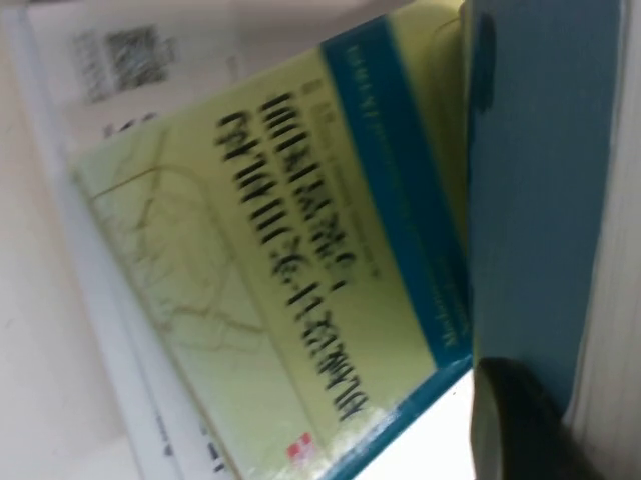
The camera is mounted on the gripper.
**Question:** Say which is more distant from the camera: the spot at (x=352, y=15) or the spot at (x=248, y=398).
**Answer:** the spot at (x=352, y=15)

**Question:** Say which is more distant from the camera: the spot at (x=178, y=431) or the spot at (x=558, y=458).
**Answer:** the spot at (x=178, y=431)

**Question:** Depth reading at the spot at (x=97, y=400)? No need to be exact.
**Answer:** about 29 cm

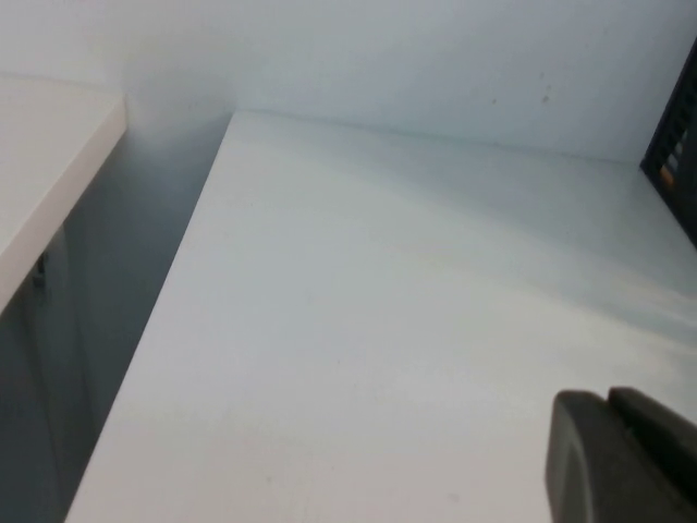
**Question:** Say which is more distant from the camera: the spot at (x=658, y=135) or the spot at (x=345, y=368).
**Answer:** the spot at (x=658, y=135)

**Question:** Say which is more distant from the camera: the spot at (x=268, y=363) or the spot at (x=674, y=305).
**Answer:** the spot at (x=674, y=305)

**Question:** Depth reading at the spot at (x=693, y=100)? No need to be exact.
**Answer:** about 54 cm

